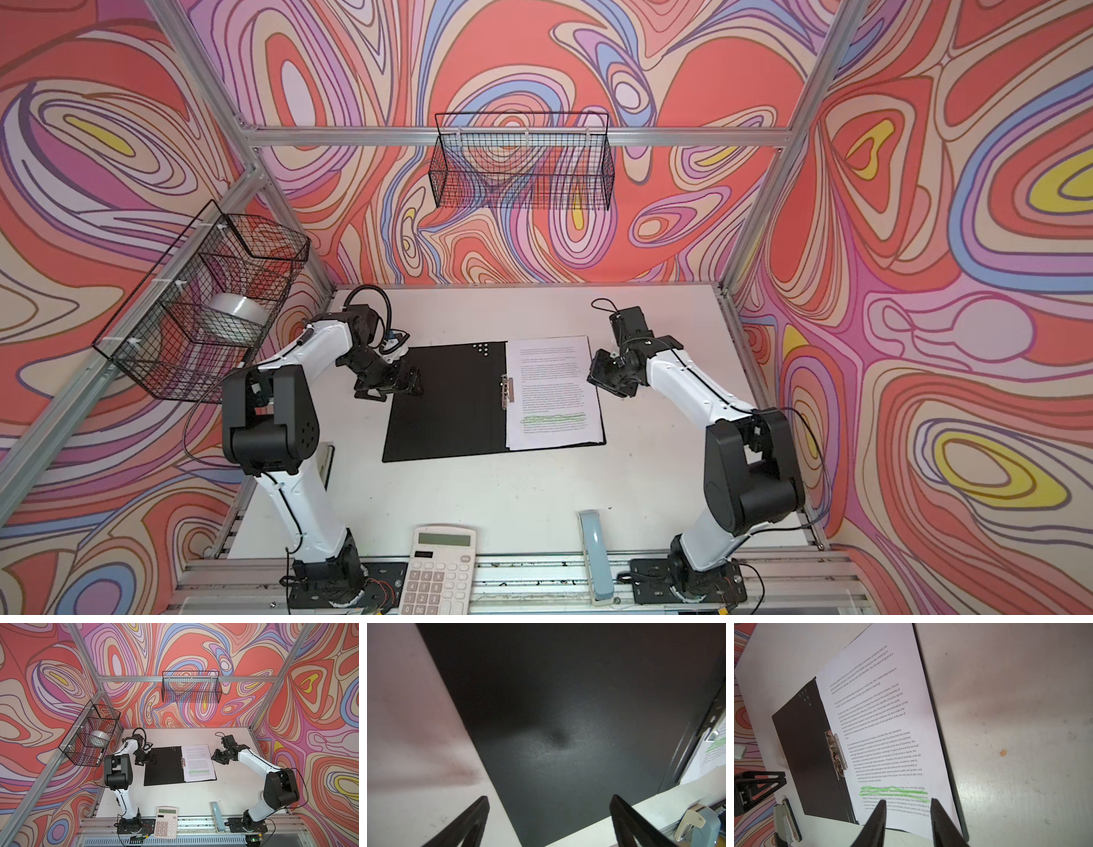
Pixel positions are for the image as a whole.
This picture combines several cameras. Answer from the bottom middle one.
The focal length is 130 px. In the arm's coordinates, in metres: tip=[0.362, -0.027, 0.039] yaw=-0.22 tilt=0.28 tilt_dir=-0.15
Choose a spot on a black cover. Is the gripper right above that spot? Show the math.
Black cover: pixel (561, 739)
Where the gripper would land: (537, 778)
Error right in the picture ≈ 0.021 m
Error up in the picture ≈ 0.036 m
Picture right, in the arm's axes = (cos(yaw), sin(yaw)) = (cos(-0.22), sin(-0.22)) = (0.976, -0.218)
Picture up, in the arm's axes = (-sin(yaw), cos(yaw)) = (0.218, 0.976)
Move = error right × picture right + error up × picture up = 0.021 × (0.976, -0.218) + 0.036 × (0.218, 0.976) = (0.028, 0.031) m
Target = tip + move = (0.362, -0.027) + (0.028, 0.031) = (0.390, 0.004) m
Length of the move = √(0.028² + 0.031²) = 0.042 m
Lined up (within 0.02 m)? 0.042 ≥ 0.02, so no
